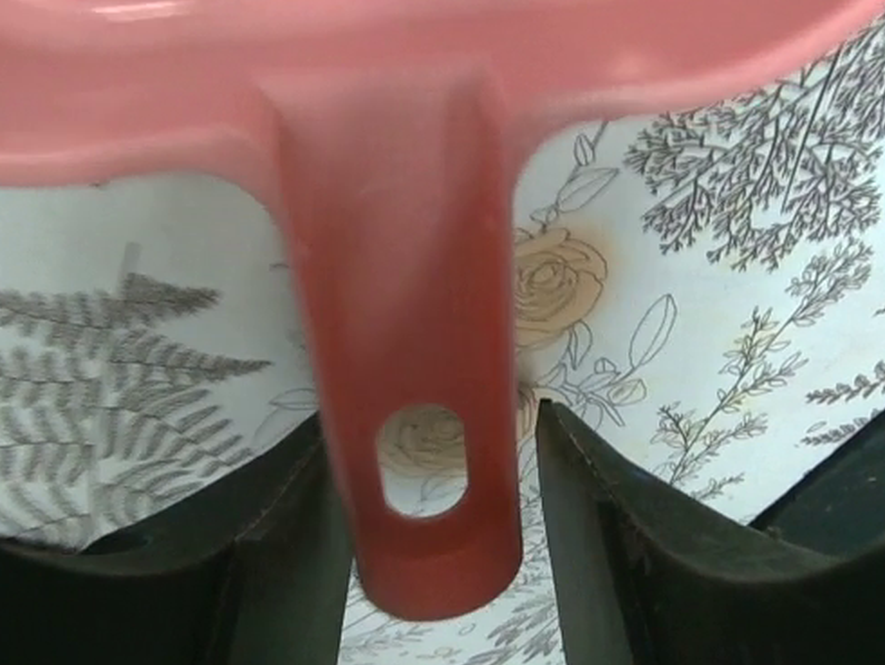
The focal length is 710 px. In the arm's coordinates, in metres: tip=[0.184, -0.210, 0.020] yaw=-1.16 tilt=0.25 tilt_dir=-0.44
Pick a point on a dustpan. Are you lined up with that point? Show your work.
Dustpan: pixel (400, 17)
Going straight down, the gripper lands at: (450, 415)
Offset right in the picture ≈ -0.007 m
Offset up in the picture ≈ 0.082 m
Picture right, in the arm's axes = (cos(yaw), sin(yaw)) = (cos(-1.16), sin(-1.16)) = (0.399, -0.917)
Picture up, in the arm's axes = (-sin(yaw), cos(yaw)) = (0.917, 0.399)
Move = offset right * picture right + offset up * picture up = -0.007 * (0.399, -0.917) + 0.082 * (0.917, 0.399) = (0.072, 0.039) m
Goal = tip + move = (0.184, -0.210) + (0.072, 0.039) = (0.256, -0.171) m
Distance to move = sqrt(0.072^2 + 0.039^2) = 0.082 m
Lined up (within 0.02 m)? 0.082 >= 0.02, so no
